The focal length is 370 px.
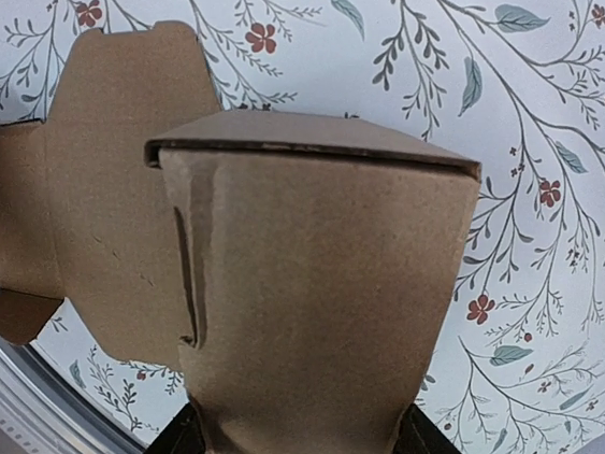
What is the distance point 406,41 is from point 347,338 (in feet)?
0.427

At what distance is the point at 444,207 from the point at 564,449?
1.209 ft

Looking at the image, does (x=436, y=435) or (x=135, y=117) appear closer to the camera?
(x=436, y=435)

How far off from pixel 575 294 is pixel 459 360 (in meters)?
0.088

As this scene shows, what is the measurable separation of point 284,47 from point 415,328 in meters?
0.125

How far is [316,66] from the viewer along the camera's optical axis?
0.483ft

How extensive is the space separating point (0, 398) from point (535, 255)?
43.1 centimetres

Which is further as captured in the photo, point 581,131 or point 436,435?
point 581,131

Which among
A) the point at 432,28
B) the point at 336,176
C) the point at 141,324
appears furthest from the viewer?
the point at 141,324

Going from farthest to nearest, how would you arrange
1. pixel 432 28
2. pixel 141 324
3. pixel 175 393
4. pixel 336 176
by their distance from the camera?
pixel 175 393 > pixel 141 324 > pixel 432 28 > pixel 336 176

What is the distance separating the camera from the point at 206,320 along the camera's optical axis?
75 millimetres

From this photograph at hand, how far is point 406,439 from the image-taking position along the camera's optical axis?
0.078m

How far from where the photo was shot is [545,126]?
15.3cm

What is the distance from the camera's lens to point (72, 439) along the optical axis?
0.790 feet

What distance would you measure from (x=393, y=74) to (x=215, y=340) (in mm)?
130

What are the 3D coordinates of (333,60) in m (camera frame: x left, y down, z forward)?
(-0.014, -0.071, 0.146)

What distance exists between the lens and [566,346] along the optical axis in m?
0.201

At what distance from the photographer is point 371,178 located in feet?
0.208

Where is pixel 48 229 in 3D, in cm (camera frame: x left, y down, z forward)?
(14.1, 0.1, 17.1)

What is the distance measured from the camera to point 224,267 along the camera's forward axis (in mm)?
70

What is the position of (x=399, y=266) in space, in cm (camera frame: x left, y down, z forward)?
(-1.8, 0.7, 6.8)

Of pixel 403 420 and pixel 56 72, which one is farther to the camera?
pixel 56 72

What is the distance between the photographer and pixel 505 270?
0.591ft
